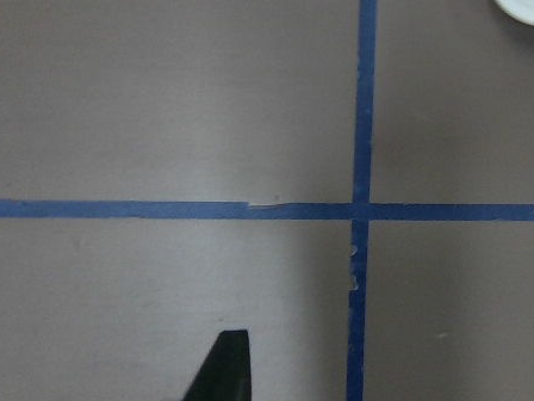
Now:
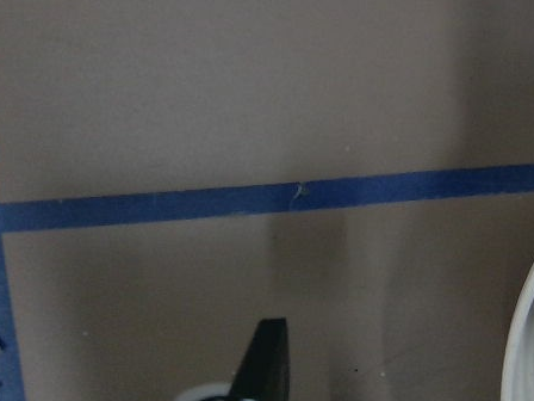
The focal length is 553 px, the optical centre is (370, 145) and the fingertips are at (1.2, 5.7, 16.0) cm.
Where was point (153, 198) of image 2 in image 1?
[453, 207]
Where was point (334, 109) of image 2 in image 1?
out of view
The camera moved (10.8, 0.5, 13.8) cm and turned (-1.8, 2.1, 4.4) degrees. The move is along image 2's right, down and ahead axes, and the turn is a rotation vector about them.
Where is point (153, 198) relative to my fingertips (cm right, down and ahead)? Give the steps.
Same point in image 1: (453, 207)
Lens distortion: small
With the camera's turn undone = (453, 207) rotated by (1.8, -2.1, -4.4) degrees = (436, 184)
Parallax in x = 436 - 153 = 283 px
Pixels from centre = 436 - 370 = 66 px
Depth = (focal length · move right - pixels from centre · move ahead) / parallax = (553 · 10.8 - 66 · 13.8) / 283 = (5972.4 - 910.8) / 283 = 5061.6 / 283 = 17.9 cm
Right of the camera = (x - centre x) · depth / focal length = (153 - 370) · 17.9 / 553 = -7.0 cm
Down from the camera = (y - centre y) · depth / focal length = (198 - 145) · 17.9 / 553 = 1.7 cm
From the fingertips = (right, down, depth) - fingertips = (-7.0, 1.7, 17.9) - (1.2, 5.7, 16.0) = (-8.2, -4.0, 1.9) cm
Between the fingers? no
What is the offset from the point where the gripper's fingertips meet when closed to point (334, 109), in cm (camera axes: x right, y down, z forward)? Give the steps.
Same point in image 1: out of view, so can't triangulate
Estimated depth ≈ 18.0 cm
Right of the camera = (x - centre x) · depth / focal length = (334 - 370) · 18.0 / 553 = -1.2 cm
Down from the camera = (y - centre y) · depth / focal length = (109 - 145) · 18.0 / 553 = -1.2 cm
From the fingertips = (right, down, depth) - fingertips = (-1.2, -1.2, 18.0) - (1.2, 5.7, 16.0) = (-2.4, -6.9, 2.0) cm
Between the fingers? no
